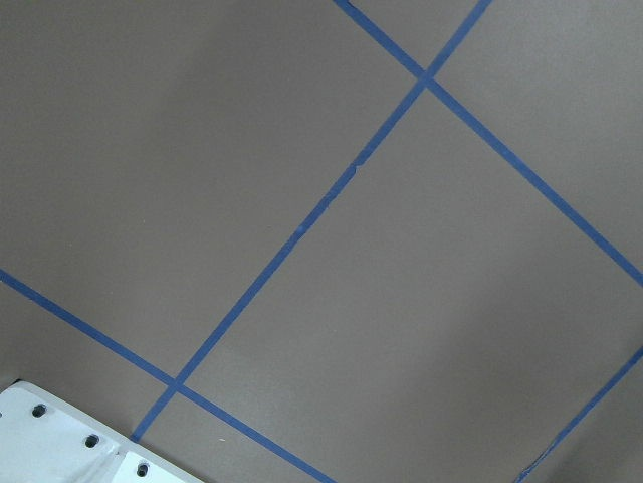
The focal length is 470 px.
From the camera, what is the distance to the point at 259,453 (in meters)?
0.512

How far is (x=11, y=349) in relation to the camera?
45.9cm

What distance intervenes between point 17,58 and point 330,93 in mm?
273

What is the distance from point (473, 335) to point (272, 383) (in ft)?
0.726

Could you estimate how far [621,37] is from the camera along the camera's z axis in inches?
17.54

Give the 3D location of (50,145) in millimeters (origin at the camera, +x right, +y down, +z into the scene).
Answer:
(-244, -89, 419)

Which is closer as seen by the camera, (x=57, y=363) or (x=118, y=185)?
(x=118, y=185)

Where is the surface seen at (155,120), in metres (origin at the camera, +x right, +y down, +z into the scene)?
(-0.151, -0.112, 0.423)

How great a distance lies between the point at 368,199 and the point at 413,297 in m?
0.114

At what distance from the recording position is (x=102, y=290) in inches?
17.87

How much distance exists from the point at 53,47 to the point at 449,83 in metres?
0.354

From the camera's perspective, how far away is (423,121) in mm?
446

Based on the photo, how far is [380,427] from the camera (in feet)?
1.701

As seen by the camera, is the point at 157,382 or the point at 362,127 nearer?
the point at 362,127

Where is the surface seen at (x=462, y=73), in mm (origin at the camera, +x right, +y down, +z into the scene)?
(132, -160, 440)

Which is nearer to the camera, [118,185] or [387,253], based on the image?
[118,185]

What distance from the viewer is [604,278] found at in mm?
503

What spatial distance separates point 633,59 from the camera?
0.452 meters

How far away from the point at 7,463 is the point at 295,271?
350mm

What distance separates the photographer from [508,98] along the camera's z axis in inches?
17.68

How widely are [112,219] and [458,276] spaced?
0.347 metres
